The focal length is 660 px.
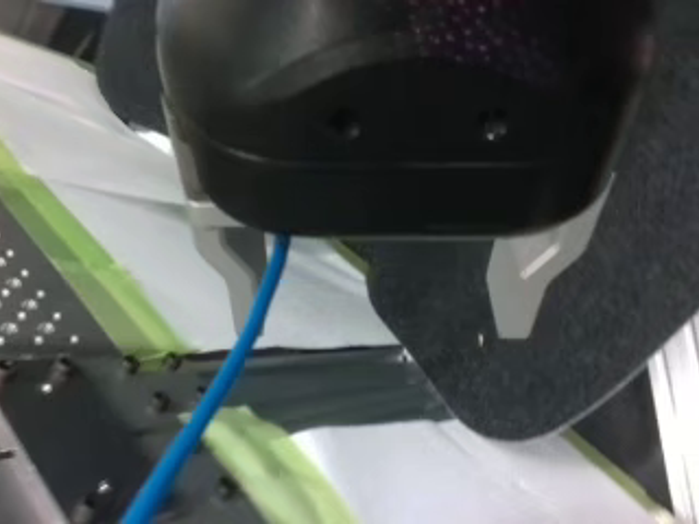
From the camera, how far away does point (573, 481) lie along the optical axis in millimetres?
568

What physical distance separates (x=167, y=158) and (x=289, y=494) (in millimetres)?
590

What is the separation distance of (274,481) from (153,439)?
0.062 metres

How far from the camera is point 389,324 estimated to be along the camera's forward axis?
0.665 m

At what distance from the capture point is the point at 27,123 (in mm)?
607

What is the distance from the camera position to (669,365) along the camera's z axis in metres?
0.645

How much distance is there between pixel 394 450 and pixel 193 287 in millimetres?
186

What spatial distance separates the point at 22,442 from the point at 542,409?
15.58 inches

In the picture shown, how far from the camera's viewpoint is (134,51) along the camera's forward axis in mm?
866

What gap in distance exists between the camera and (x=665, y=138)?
1.783ft

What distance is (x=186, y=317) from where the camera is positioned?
0.437 m

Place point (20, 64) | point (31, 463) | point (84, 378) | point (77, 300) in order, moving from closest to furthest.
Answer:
point (31, 463) → point (84, 378) → point (77, 300) → point (20, 64)

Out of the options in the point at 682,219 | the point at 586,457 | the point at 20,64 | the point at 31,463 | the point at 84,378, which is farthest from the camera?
the point at 20,64

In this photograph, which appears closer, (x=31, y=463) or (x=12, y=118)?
(x=31, y=463)

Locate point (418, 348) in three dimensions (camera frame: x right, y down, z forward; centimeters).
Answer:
(6.5, 8.2, 62.7)

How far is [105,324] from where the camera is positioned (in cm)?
37.6

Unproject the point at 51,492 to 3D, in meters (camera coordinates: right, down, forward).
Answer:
(-0.113, 0.087, 0.246)

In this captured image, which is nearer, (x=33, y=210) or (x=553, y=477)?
(x=33, y=210)

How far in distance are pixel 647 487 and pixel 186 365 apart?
1.645ft

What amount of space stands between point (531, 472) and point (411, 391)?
0.114m

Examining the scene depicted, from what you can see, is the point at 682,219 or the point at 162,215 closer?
the point at 682,219

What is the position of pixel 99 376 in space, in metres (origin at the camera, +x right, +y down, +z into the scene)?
(-0.126, 0.058, 0.330)

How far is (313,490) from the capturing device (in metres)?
0.338
